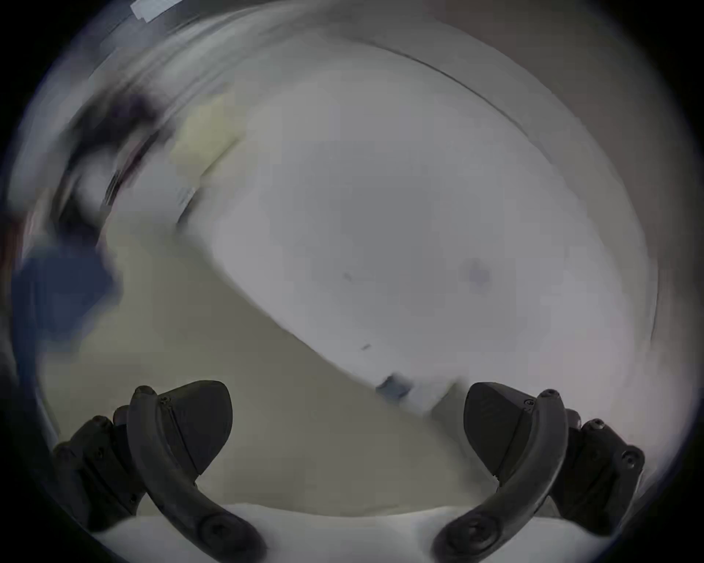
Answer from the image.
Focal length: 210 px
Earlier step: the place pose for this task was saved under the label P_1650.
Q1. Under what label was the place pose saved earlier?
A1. P_1650

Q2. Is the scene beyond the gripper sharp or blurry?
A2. Blurry, as if from motion

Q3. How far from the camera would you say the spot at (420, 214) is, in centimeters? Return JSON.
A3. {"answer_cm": 119}

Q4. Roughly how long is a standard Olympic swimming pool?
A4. 50 metres

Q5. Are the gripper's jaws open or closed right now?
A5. Open

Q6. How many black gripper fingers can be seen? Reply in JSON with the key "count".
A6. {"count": 2}

